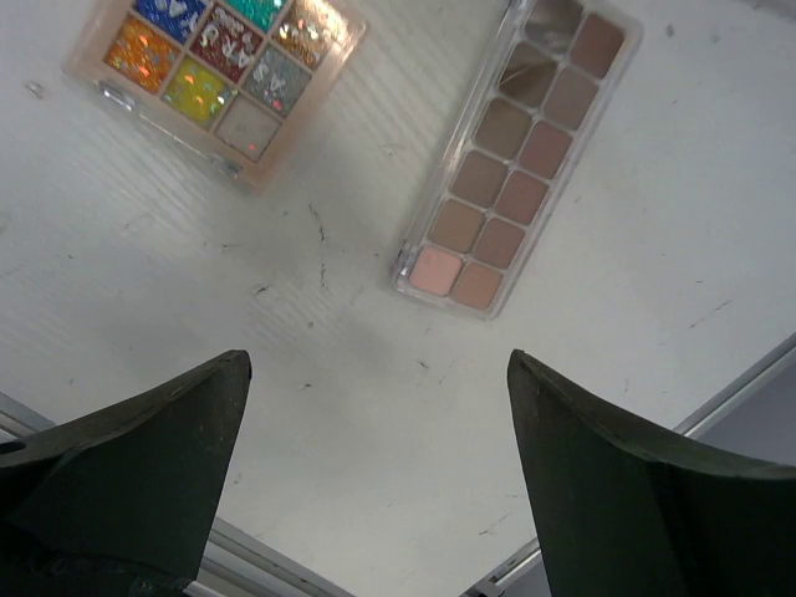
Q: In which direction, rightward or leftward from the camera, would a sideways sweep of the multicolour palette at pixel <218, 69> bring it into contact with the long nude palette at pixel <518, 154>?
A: rightward
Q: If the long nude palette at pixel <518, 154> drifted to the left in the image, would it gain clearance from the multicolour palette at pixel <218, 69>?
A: no
